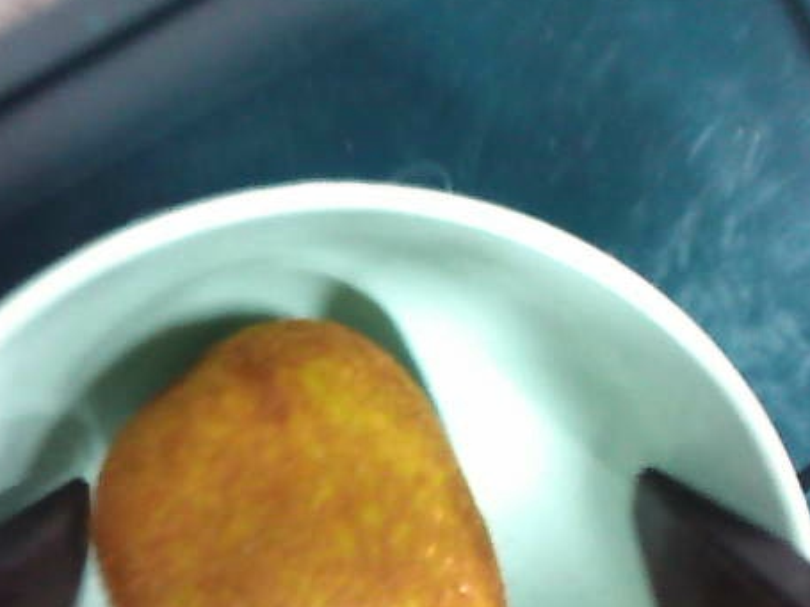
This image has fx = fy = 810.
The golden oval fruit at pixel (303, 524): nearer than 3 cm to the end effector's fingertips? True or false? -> true
